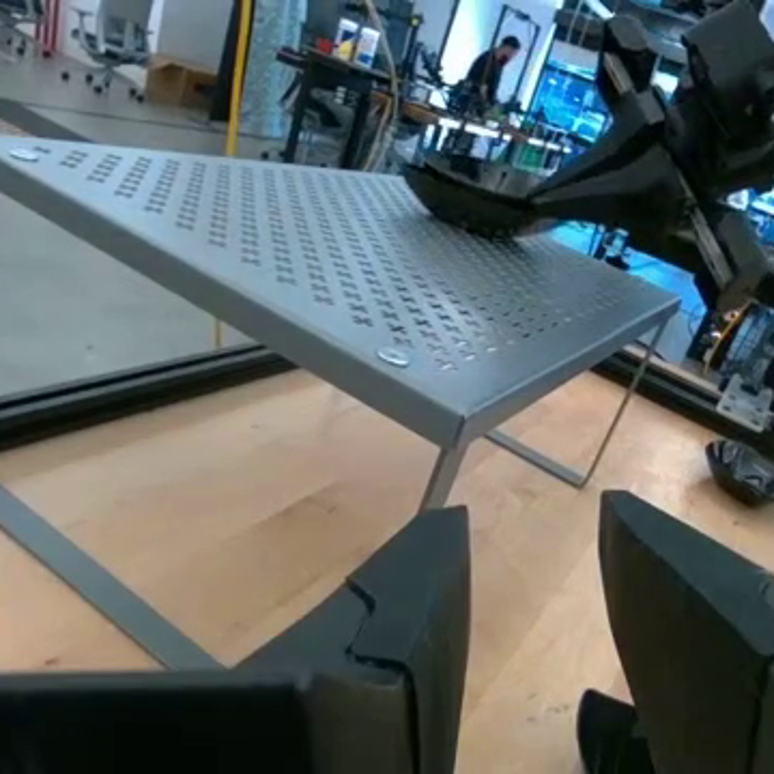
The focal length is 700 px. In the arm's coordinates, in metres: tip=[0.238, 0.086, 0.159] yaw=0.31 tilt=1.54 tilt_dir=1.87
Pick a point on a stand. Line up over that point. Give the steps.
Stand: at (310, 239)
Going straight down, the gripper lands: below the picture
Error right in the picture ~ -0.071 m
Error up in the picture ~ 0.184 m
Picture right, in the arm's axes = (cos(yaw), sin(yaw)) = (cos(0.31), sin(0.31)) = (0.952, 0.305)
Picture up, in the arm's axes = (-sin(yaw), cos(yaw)) = (-0.305, 0.952)
Move = error right * picture right + error up * picture up = -0.071 * (0.952, 0.305) + 0.184 * (-0.305, 0.952) = (-0.124, 0.154) m
New position = tip + move = (0.238, 0.086) + (-0.124, 0.154) = (0.114, 0.240) m
Length of the move = sqrt((-0.124)**2 + 0.154**2) = 0.198 m
Lined up before moving (within 0.02 m)? 0.198 >= 0.02, so no
